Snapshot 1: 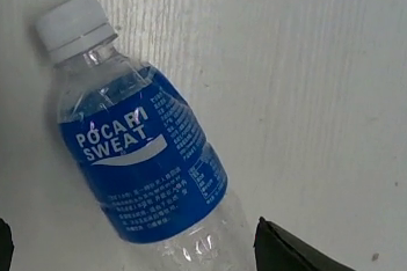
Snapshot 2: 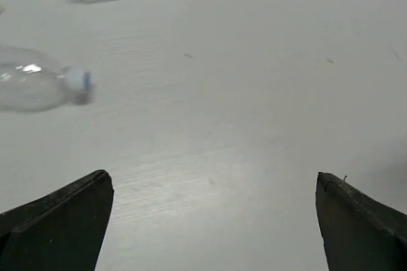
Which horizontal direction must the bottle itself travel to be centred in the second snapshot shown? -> right
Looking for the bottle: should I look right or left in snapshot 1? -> left
